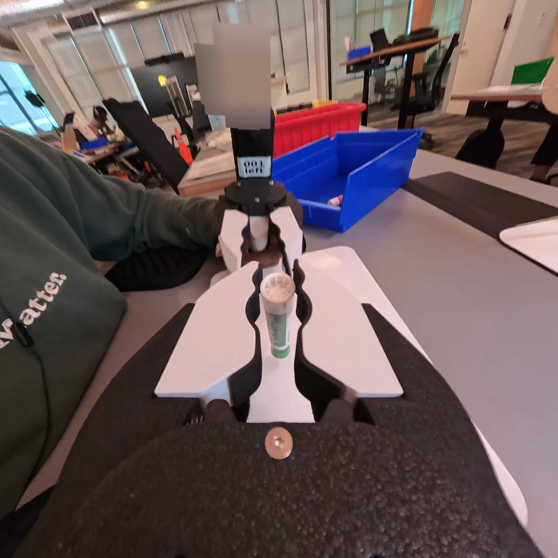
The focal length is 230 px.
Measured from the camera, the red bin at <317, 123> is 75.7 centimetres away.
The camera sees the whiteboard at <332, 265> at a depth of 35.0 centimetres.
The black mat at <483, 199> is at a depth of 42.3 centimetres.
Looking at the spot at <167, 196> and the spot at <26, 318>, the camera sits closer to the spot at <26, 318>.
Given the spot at <116, 440> and the spot at <95, 268>, the farther one from the lens is the spot at <95, 268>.
When the spot at <474, 270> and the spot at <212, 166> are compared by distance to the camera, the closer is the spot at <474, 270>.
The depth of the spot at <35, 459> is 19.9 centimetres.
